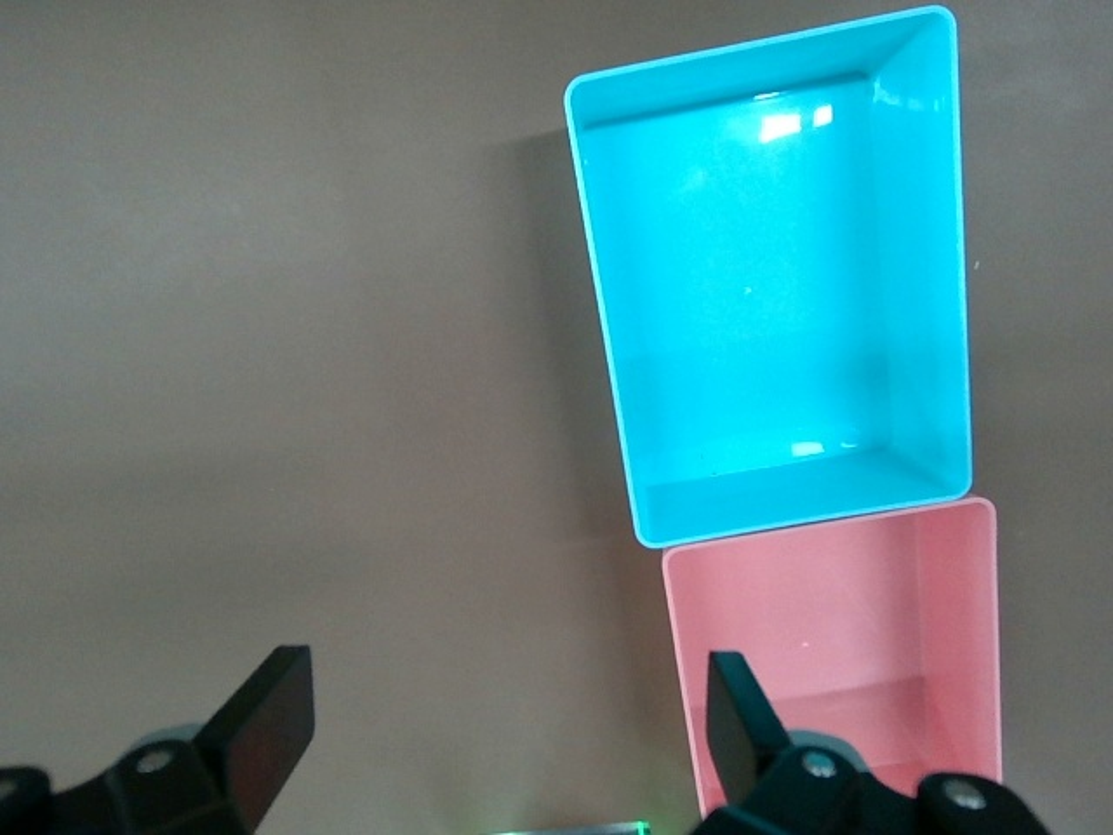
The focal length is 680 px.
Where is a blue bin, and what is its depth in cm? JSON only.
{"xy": [766, 261], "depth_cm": 53.1}
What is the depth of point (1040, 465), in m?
0.56
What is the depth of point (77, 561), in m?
0.60
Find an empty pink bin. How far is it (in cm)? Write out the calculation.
Pixel: (835, 628)
Endpoints: (681, 686), (999, 637)
Apparent span = √((999 - 681)² + (686 - 637)²) = 322 px
Physical span ≈ 26.2 cm
Distance = focal length × physical span / apparent span = 680 × 26.2 / 322 = 55.3 cm
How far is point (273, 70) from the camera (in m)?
0.51
